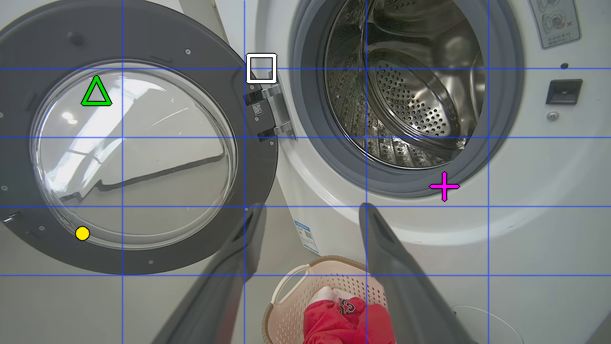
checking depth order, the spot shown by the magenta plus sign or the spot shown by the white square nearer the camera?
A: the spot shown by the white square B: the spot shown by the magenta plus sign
B

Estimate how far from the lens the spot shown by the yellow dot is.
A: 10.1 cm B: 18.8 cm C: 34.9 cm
C

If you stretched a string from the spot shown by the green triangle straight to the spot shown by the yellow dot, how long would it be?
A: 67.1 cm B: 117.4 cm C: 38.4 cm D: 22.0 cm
D

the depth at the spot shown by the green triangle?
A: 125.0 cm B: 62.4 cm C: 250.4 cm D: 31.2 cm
D

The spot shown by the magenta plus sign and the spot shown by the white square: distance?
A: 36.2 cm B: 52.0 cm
A

